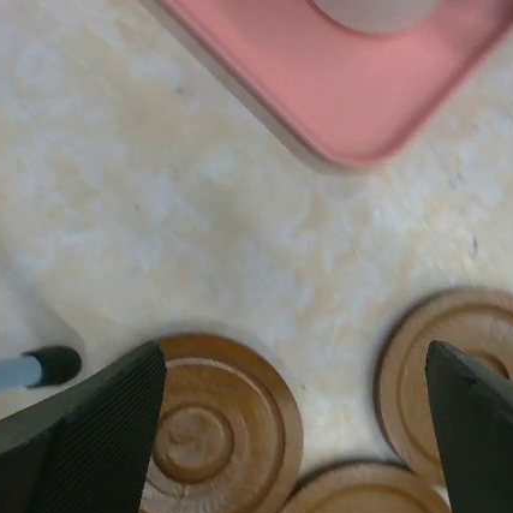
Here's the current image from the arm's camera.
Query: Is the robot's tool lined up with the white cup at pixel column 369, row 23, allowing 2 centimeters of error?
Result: No
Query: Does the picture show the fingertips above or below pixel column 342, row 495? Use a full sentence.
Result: In the picture, the fingertips are above pixel column 342, row 495.
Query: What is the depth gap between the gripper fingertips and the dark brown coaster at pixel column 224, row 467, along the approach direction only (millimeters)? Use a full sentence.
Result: Moving straight along its axis, the tool tip reaches the level of the dark brown coaster at pixel column 224, row 467 after 17 millimeters.
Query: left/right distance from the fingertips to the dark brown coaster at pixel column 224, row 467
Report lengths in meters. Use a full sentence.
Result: I need to move sideways to line up with the dark brown coaster at pixel column 224, row 467, and the move is 0.035 meters to the left.
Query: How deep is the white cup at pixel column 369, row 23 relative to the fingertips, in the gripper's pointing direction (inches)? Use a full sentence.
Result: Along where the gripper points, the separation between its tips and the white cup at pixel column 369, row 23 is 7.4 inches.
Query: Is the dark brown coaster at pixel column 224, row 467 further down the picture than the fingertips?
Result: Yes.
